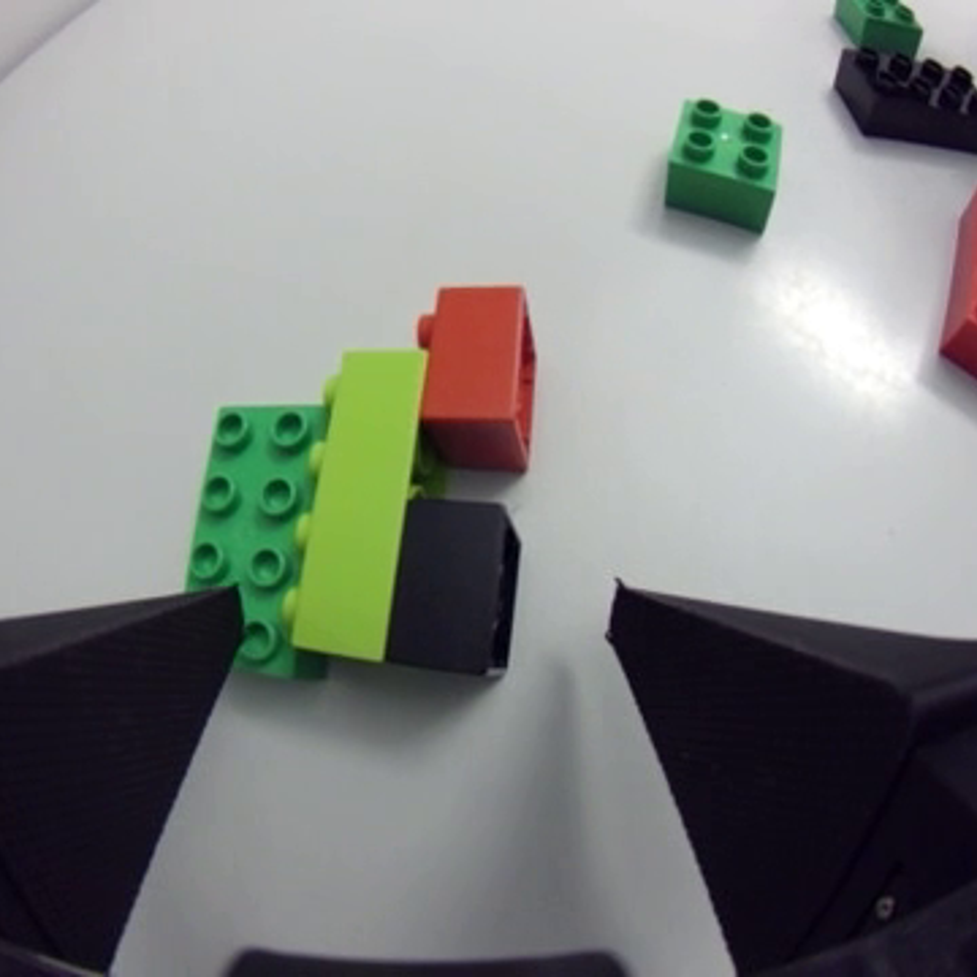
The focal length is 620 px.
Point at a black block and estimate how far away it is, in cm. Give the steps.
Location: (454, 598)
Edge pixels: (445, 669), (464, 504)
Apparent size = √((464 − 445)² + (669 − 504)²) = 166 px
Physical size ≈ 3.0 cm
Distance from the camera = focal length × physical size / apparent size = 620 × 3.0 / 166 = 11.2 cm
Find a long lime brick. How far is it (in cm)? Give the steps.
Location: (351, 533)
Edge pixels: (339, 653), (394, 351)
Apparent size = √((394 − 339)² + (653 − 351)²) = 307 px
Physical size ≈ 6.2 cm
Distance from the camera = focal length × physical size / apparent size = 620 × 6.2 / 307 = 12.5 cm
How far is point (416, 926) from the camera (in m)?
0.111
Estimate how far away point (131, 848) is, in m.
0.064
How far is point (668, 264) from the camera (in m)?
0.156
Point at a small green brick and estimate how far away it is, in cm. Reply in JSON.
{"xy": [725, 158], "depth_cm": 14.2}
